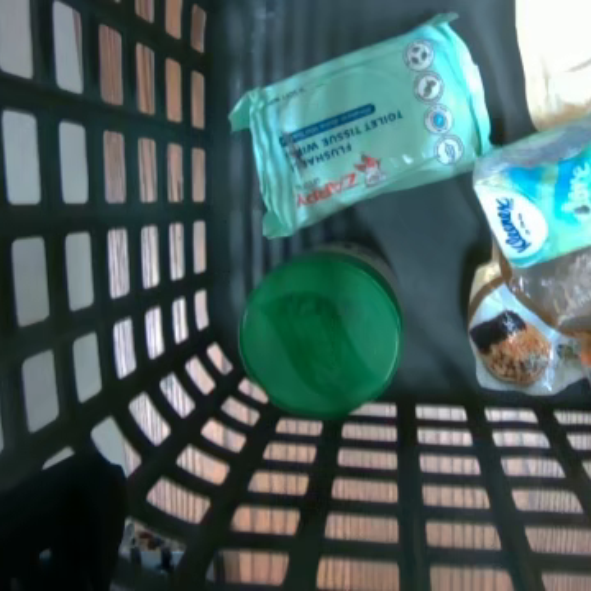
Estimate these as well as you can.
### how much left or right till im lined up with the green-lidded jar at [322, 327]
(Unit: millimeters) Count left as positive.
+19

### How far back from the lens is the green-lidded jar at [322, 327], in millimeters?
207

